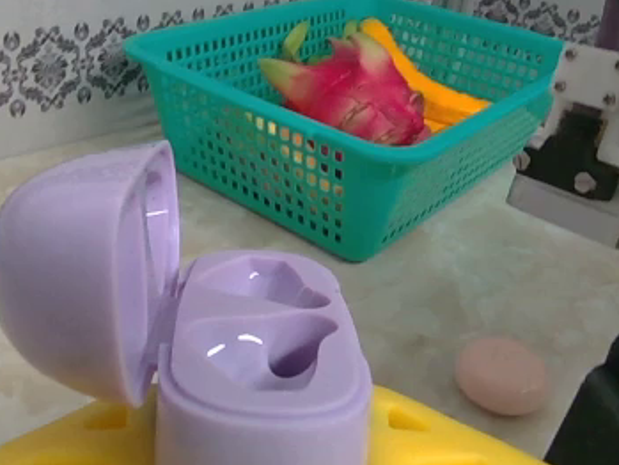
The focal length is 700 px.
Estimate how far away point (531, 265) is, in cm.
49.7
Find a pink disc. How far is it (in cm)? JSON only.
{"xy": [504, 375], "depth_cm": 37.2}
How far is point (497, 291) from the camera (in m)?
0.465
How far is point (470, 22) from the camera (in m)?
0.686
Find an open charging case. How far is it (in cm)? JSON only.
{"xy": [261, 417], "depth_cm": 6.3}
